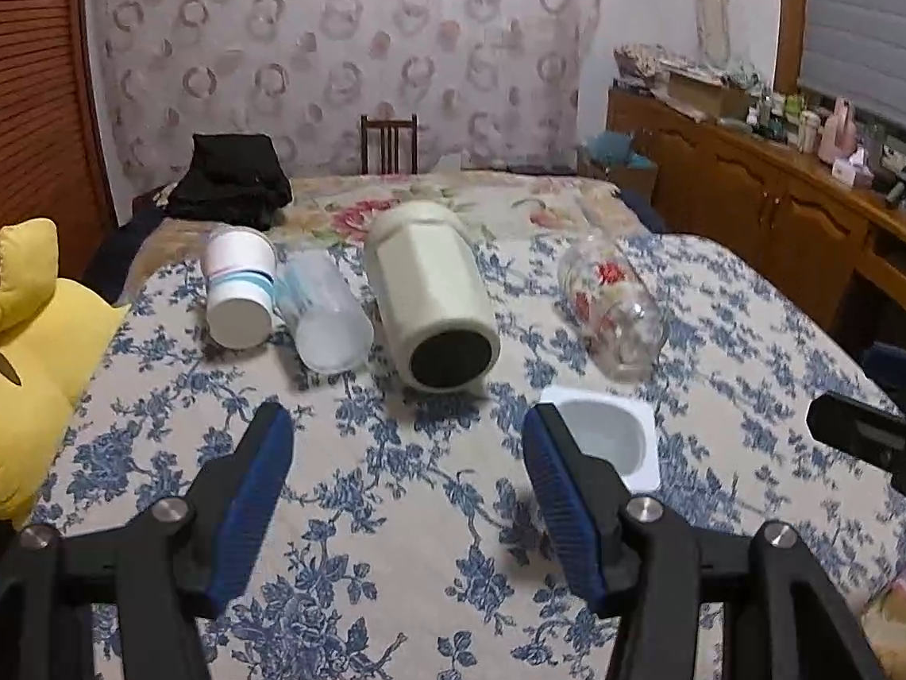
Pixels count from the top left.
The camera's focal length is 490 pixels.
To be at the wooden sideboard at (769, 202), must the frosted plastic cup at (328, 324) go farther from the camera or closer to it?
Answer: farther
When the frosted plastic cup is moved to the yellow plush toy, is the motion up or down in the image?
Answer: down
In the picture, would the frosted plastic cup be moved right or left to get to the yellow plush toy?
Answer: left
In image coordinates, is the yellow plush toy located right or left of the wooden sideboard at (769, 202)?
Answer: left
Quick one: is the yellow plush toy farther from the lens than the wooden sideboard at (769, 202), or closer?
Answer: closer
